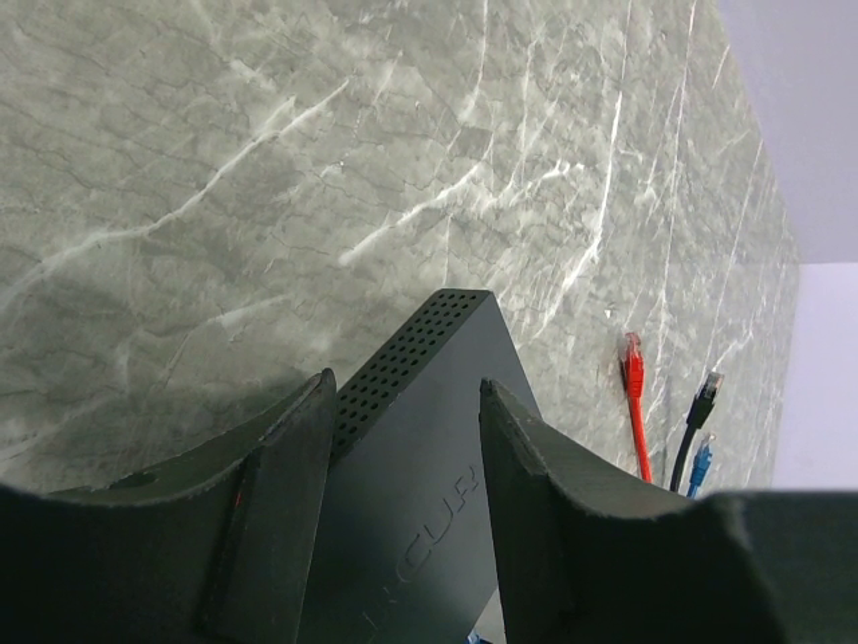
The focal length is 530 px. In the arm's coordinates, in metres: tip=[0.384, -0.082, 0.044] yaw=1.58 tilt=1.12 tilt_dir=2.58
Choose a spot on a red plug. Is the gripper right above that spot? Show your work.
Red plug: at (633, 361)
Where the gripper would land: (359, 381)
Offset right in the image ~ 0.224 m
Offset up in the image ~ -0.008 m (measured parallel to the ground, though from here the point appears above the landing spot)
Image right, in the arm's axes = (cos(yaw), sin(yaw)) = (cos(1.58), sin(1.58)) = (-0.009, 1.000)
Image up, in the arm's axes = (-sin(yaw), cos(yaw)) = (-1.000, -0.009)
Move = offset right * image right + offset up * image up = 0.224 * (-0.009, 1.000) + (-0.008) * (-1.000, -0.009) = (0.006, 0.224) m
New position = tip + move = (0.384, -0.082) + (0.006, 0.224) = (0.390, 0.142) m
Distance to move = sqrt(0.006**2 + 0.224**2) = 0.224 m
Lined up (within 0.02 m)? 0.224 >= 0.02, so no
